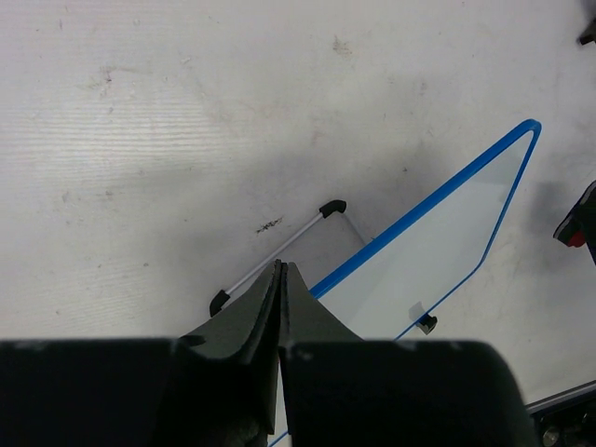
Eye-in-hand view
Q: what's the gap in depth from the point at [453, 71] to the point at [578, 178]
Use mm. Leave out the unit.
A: 80
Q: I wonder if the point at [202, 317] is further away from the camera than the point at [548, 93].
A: No
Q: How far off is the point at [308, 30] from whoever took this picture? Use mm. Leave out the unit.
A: 312
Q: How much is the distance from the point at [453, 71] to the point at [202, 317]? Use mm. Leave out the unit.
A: 339
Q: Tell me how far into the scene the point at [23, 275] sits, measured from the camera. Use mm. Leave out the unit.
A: 274
